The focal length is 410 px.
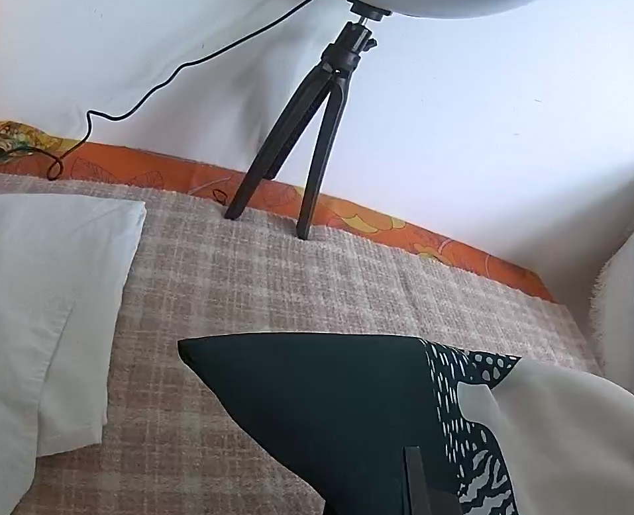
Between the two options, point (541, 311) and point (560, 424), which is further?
point (541, 311)

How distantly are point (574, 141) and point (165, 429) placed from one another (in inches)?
22.47

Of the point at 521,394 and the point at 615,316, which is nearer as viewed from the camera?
the point at 521,394

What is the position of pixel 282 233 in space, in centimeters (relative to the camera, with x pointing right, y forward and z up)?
(-3.2, 38.3, 2.3)

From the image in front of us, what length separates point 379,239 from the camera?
1.549 ft

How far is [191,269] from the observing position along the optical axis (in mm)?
304

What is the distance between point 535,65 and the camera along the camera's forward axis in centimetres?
39.3

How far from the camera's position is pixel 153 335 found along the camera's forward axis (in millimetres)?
247

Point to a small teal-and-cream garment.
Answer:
(340, 413)

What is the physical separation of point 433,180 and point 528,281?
25.9 cm

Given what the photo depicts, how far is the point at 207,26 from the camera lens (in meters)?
0.34

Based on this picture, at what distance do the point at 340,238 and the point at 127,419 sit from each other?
27.7 cm

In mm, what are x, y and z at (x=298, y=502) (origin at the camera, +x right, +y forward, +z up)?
(-14, 199, -135)

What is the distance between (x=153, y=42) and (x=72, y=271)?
0.824 feet

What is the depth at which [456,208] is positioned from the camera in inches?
21.15

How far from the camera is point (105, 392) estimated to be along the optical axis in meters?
0.17

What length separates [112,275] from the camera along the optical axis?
21.9cm

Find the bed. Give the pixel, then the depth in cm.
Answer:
(260,287), 32.0 cm

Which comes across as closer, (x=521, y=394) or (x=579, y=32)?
(x=521, y=394)
